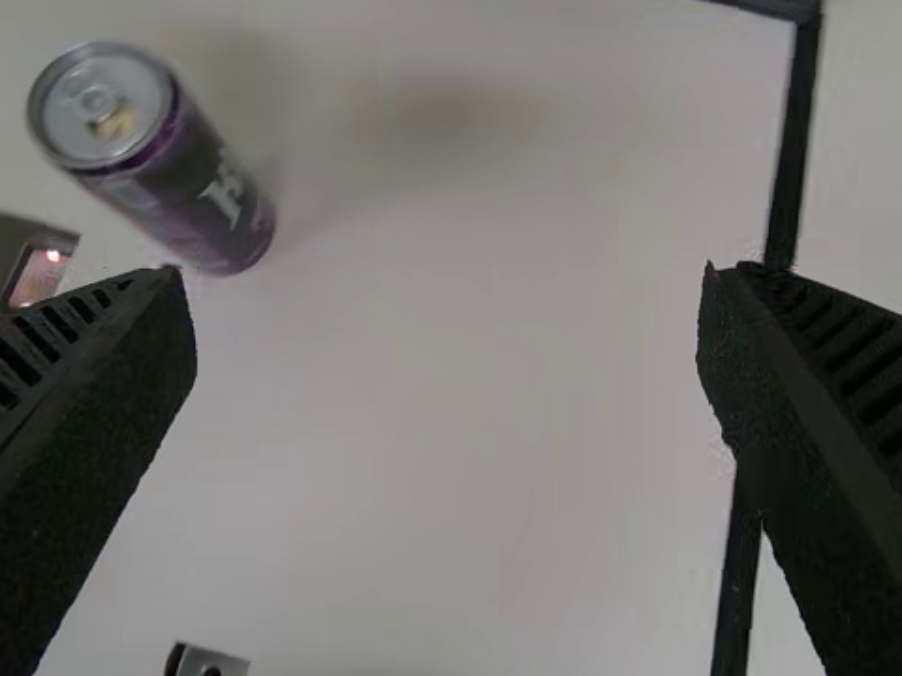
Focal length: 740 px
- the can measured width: 5.5 cm
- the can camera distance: 29.1 cm
